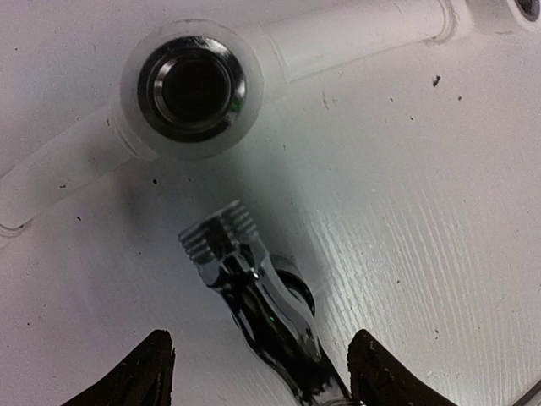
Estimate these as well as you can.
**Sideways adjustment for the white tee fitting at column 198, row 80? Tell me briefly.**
Close to 1.7 cm to the left.

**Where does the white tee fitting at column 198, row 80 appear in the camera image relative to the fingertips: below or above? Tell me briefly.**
In the camera image, the white tee fitting at column 198, row 80 is above the fingertips.

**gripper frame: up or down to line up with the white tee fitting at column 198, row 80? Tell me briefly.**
Go up.

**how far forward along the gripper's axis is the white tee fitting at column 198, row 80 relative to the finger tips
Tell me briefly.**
Something like 1.2 cm.

